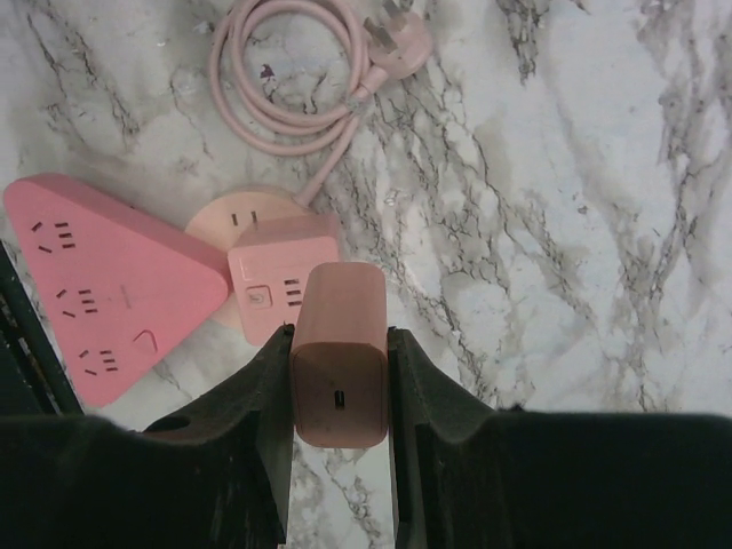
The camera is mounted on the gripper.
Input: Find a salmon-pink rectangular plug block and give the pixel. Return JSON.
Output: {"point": [340, 379]}
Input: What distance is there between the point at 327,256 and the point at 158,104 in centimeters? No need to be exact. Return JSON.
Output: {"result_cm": 16}
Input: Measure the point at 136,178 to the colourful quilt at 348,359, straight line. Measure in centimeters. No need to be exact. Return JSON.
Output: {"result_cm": null}
